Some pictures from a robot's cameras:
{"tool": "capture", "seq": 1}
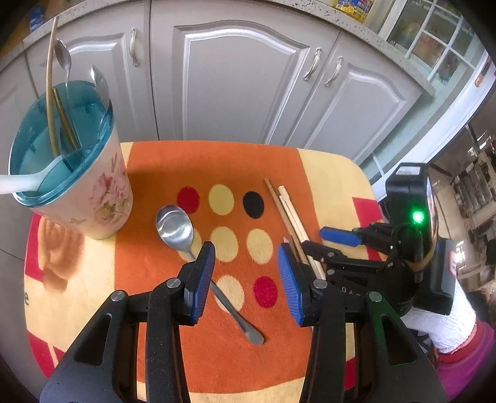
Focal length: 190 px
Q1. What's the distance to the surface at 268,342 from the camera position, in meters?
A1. 0.165 meters

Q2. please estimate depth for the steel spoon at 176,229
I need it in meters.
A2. 0.192 meters

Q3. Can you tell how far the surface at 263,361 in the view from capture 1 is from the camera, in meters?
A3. 0.153 meters

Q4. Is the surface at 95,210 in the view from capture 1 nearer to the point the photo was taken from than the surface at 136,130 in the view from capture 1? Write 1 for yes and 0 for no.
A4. 1

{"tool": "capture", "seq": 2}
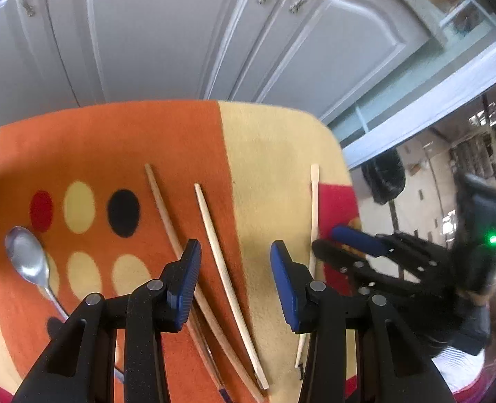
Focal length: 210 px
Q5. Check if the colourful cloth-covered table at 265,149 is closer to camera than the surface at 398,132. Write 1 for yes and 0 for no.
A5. 1

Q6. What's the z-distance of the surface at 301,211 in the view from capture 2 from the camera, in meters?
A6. 0.201 meters

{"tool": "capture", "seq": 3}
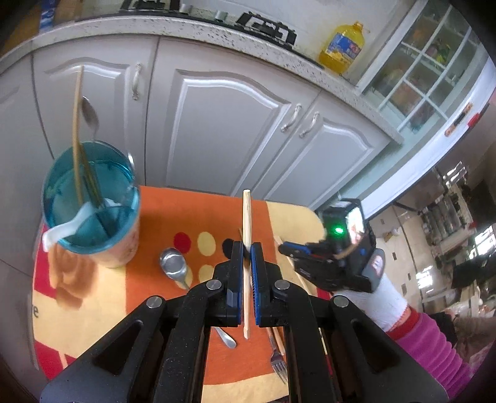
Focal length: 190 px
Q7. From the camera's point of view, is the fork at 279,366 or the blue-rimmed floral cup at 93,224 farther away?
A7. the fork

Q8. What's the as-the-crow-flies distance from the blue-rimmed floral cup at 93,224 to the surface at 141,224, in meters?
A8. 0.108 meters

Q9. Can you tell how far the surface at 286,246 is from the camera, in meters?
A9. 0.327 meters

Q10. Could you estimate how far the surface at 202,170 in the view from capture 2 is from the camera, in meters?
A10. 0.174 meters

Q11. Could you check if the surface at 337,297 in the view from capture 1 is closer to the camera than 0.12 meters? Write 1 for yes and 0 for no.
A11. 1

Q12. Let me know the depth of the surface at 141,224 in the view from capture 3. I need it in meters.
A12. 0.275 meters

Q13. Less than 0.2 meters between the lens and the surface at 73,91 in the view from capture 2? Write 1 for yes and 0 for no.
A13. 0

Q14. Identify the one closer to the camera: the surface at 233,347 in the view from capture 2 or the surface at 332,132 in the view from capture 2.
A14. the surface at 233,347 in the view from capture 2

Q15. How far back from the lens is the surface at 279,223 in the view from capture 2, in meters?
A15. 0.189 meters

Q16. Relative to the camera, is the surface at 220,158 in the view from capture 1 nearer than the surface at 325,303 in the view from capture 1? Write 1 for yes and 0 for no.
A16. 0

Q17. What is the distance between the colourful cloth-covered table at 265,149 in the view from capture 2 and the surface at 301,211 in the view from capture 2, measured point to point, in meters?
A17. 0.069 meters

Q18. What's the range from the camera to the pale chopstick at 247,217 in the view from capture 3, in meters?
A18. 0.124 meters

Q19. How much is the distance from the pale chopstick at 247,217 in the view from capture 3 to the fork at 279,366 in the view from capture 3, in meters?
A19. 0.282 meters

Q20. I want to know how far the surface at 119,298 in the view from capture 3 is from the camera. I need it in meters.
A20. 0.203 meters

